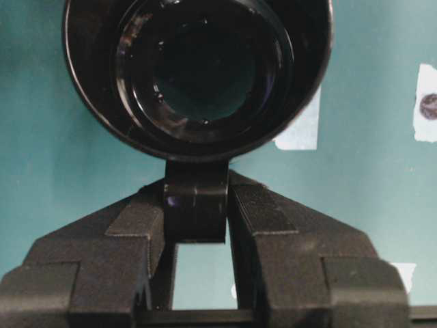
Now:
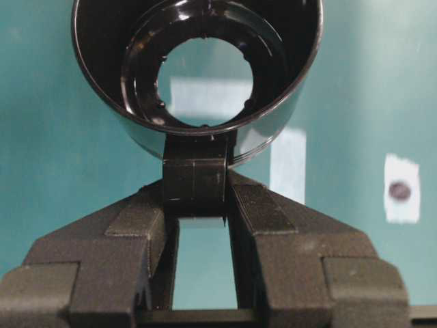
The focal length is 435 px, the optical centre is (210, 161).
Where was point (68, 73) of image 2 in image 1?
out of view
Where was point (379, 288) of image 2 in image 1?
on the gripper
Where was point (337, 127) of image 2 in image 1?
[363, 25]
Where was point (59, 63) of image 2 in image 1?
out of view
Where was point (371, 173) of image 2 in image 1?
[400, 83]
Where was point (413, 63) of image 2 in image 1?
out of view
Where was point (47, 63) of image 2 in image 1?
out of view
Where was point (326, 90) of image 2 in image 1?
out of view
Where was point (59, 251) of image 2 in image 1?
on the gripper
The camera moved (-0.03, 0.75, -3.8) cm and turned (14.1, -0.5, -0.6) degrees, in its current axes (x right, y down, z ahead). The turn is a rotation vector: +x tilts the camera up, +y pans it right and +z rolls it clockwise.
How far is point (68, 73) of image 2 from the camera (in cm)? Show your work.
Match in image 1: out of view, so can't triangulate
Depth by eye: about 23.6 cm
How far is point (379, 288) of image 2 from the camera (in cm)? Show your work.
Match in image 1: it moves with the camera, so can't triangulate
Depth by eye: about 7.1 cm
